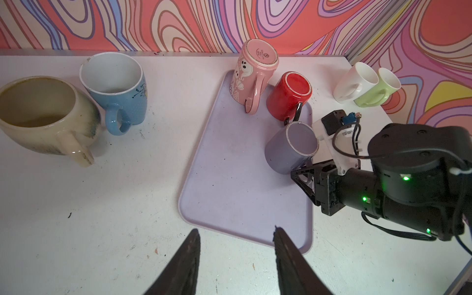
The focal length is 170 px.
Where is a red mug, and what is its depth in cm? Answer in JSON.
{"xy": [290, 94], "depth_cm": 38.0}
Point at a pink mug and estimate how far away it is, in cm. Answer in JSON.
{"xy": [258, 60], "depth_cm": 34.0}
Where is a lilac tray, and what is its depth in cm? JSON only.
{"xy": [236, 199], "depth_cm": 32.5}
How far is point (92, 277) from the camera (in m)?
0.229
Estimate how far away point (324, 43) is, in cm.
64.8
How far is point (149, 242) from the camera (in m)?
0.262
